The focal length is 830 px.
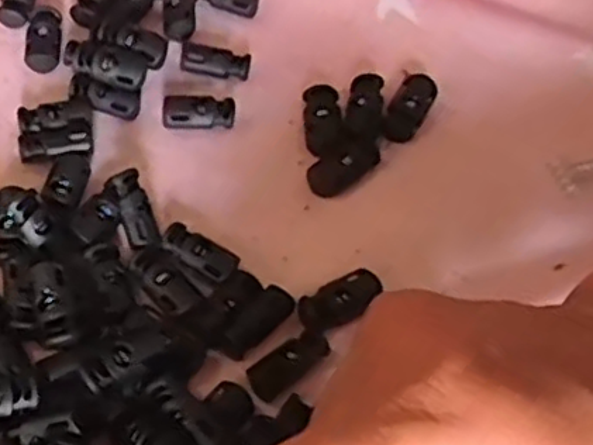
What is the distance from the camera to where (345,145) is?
1.039 feet

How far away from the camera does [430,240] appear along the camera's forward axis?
0.31 meters

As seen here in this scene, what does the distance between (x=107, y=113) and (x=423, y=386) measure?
0.589 feet

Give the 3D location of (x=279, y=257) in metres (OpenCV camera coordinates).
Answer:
(-0.007, 0.012, 0.297)

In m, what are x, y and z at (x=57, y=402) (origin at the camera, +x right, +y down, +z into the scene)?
(-0.074, 0.055, 0.245)

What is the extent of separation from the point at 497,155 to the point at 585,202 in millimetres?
34

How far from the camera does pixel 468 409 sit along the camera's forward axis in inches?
7.07

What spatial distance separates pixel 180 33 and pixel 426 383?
0.20m

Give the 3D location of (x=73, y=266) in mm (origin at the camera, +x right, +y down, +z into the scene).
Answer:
(-75, 15, 272)

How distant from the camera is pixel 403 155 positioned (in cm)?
32.7

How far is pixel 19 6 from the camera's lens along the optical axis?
1.078 feet

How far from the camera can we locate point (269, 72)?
339 millimetres

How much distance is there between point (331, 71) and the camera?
34.3cm

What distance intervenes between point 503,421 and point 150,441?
10.1cm

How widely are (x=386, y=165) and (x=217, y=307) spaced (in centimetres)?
8.9

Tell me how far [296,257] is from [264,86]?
7.7cm

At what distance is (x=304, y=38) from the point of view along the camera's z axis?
1.153ft

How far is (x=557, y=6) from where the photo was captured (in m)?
0.37
